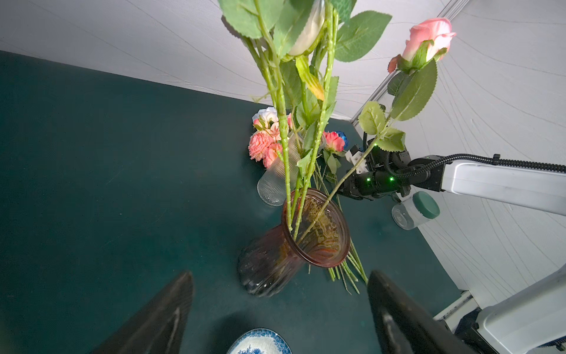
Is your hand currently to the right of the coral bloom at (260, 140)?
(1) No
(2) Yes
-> (2)
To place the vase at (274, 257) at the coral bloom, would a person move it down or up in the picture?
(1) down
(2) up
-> (2)
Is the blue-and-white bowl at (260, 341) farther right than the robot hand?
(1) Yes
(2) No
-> (2)
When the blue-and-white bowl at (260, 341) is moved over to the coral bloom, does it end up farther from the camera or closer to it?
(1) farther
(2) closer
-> (1)
